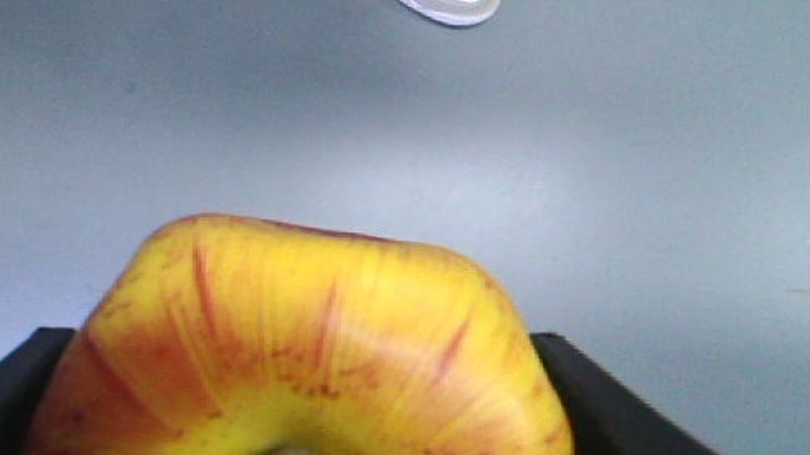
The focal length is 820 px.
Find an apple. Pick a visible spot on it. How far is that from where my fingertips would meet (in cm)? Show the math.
Where the fingertips would meet: at (302, 390), depth ≈ 12.0 cm
Apple: at (292, 419), depth ≈ 9.7 cm
Forward = object depth − fingertip depth = 9.7 − 12.0 = -2.3 cm
Right of the fingertips ≈ -0.1 cm
Down from the fingertips ≈ -0.2 cm
Distance = √(forward² + right² + down²) = √((-2.3)² + (-0.1)² + (-0.2)²) = 2.3 cm
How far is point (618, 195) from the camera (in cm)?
102.1
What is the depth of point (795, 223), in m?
1.02
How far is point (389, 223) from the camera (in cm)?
101.6
